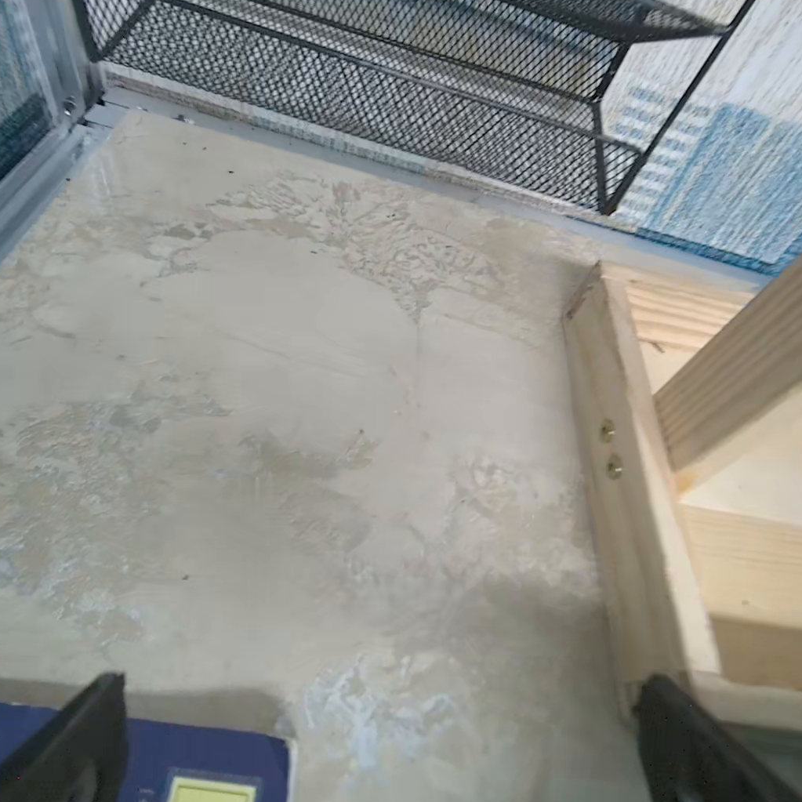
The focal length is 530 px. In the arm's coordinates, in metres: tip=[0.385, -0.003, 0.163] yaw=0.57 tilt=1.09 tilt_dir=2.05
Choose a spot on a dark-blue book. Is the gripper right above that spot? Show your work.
Dark-blue book: at (208, 778)
Where the gripper would land: (324, 711)
Gap right in the image ≈ -0.040 m
Gap up in the image ≈ -0.020 m
Image right, in the arm's axes = (cos(yaw), sin(yaw)) = (cos(0.57), sin(0.57)) = (0.842, 0.540)
Image up, in the arm's axes = (-sin(yaw), cos(yaw)) = (-0.540, 0.842)
Move = gap right * image right + gap up * image up = -0.040 * (0.842, 0.540) + (-0.020) * (-0.540, 0.842) = (-0.023, -0.038) m
Goal = tip + move = (0.385, -0.003) + (-0.023, -0.038) = (0.362, -0.041) m
Length of the move = sqrt((-0.023)^2 + (-0.038)^2) = 0.044 m
Lined up (within 0.02 m)? 0.044 >= 0.02, so no
